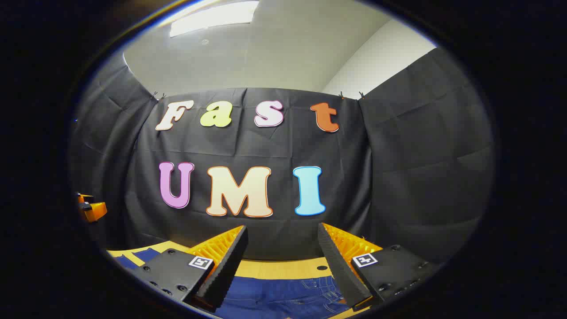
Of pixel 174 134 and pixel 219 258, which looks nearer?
pixel 219 258

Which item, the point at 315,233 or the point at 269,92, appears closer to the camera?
the point at 315,233

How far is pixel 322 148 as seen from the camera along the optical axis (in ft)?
2.809

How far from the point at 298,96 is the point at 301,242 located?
1120 mm

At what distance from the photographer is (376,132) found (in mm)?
828

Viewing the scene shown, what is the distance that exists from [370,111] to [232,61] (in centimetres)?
178.5

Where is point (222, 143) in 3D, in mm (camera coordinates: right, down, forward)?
(-374, -132, 792)

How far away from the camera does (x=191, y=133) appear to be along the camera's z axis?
0.781 meters

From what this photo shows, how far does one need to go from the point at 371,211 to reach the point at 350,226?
0.639 feet

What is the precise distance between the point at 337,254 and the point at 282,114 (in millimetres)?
953

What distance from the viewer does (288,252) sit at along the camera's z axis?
633 mm

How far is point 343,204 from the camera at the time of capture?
2.453ft

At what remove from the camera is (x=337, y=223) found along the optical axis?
0.717m

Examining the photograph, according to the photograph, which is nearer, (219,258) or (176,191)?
(219,258)

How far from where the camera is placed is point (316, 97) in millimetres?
1015

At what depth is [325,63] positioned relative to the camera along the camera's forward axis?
1.464 meters

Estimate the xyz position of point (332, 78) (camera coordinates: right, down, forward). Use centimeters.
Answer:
(73.3, -147.3, 171.9)

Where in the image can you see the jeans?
[287, 297]
